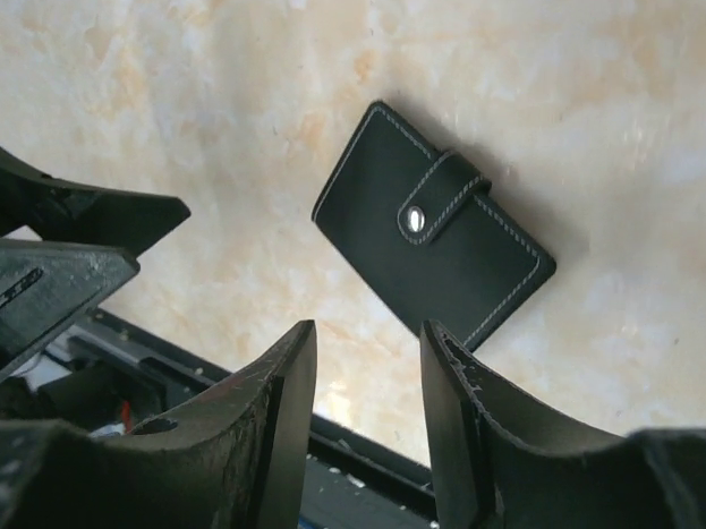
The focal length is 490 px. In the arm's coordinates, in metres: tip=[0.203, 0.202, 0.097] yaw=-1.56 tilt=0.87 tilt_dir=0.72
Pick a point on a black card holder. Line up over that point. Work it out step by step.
Black card holder: pixel (445, 257)
Going straight down, the gripper lands at: (471, 278)
Offset right in the image ~ -0.012 m
Offset up in the image ~ 0.007 m
Image right, in the arm's axes = (cos(yaw), sin(yaw)) = (cos(-1.56), sin(-1.56)) = (0.011, -1.000)
Image up, in the arm's axes = (-sin(yaw), cos(yaw)) = (1.000, 0.011)
Move = offset right * image right + offset up * image up = -0.012 * (0.011, -1.000) + 0.007 * (1.000, 0.011) = (0.007, 0.012) m
Goal = tip + move = (0.203, 0.202) + (0.007, 0.012) = (0.210, 0.214) m
Distance to move = sqrt(0.007**2 + 0.012**2) = 0.014 m
Already lined up (within 0.02 m)? 0.014 < 0.02, so yes
